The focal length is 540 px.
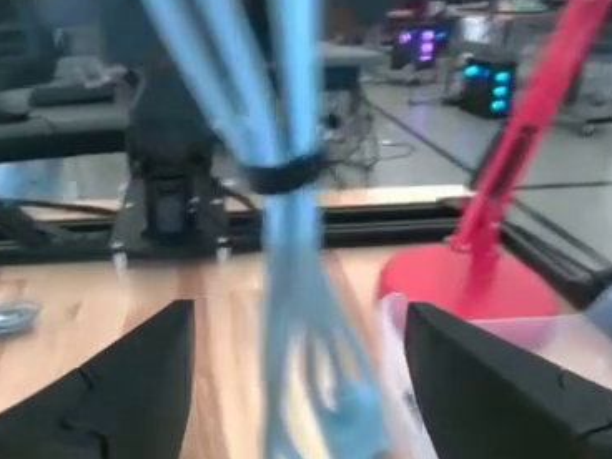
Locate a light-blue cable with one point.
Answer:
(275, 147)

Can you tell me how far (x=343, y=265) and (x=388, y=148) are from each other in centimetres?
360.5

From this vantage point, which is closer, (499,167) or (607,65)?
(499,167)

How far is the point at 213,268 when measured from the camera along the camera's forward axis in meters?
0.539

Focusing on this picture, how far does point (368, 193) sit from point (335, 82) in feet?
1.146

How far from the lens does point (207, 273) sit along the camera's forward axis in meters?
0.527

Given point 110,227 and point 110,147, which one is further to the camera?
point 110,147

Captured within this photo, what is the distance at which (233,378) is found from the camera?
1.273 ft

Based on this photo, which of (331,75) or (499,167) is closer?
(499,167)

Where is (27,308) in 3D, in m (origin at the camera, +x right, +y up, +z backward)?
(-0.237, -0.067, -0.436)

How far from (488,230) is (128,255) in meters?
0.336

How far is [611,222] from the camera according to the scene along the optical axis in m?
2.901

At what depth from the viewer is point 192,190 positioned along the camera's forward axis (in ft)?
1.851

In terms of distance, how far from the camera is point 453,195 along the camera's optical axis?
0.725 m

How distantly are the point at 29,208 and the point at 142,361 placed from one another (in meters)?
0.649

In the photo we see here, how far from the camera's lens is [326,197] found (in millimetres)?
700

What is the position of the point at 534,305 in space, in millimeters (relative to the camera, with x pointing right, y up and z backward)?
(181, -60, -450)

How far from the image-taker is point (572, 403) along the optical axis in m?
0.069
